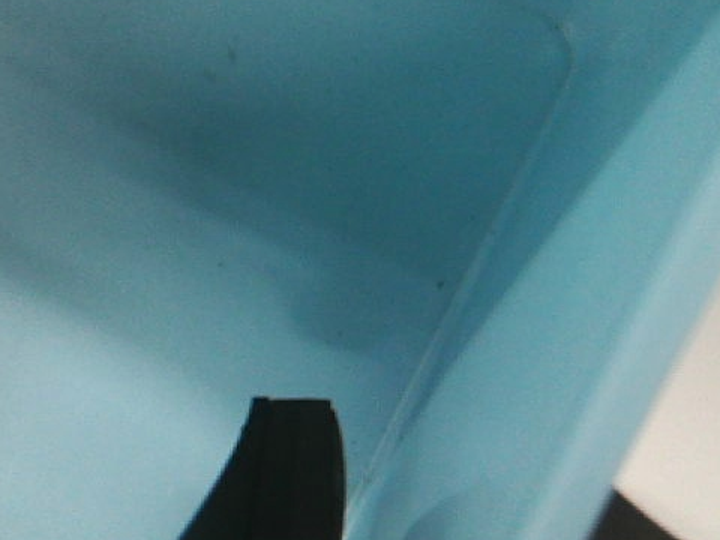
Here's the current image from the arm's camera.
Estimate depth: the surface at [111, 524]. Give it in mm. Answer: I'd say 161 millimeters.
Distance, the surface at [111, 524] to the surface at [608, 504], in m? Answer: Roughly 0.120 meters in a straight line.
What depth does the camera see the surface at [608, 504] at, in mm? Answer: 72 millimeters, roughly.
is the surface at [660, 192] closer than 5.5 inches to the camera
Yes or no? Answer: Yes.
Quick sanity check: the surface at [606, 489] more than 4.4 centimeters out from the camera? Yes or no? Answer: Yes.
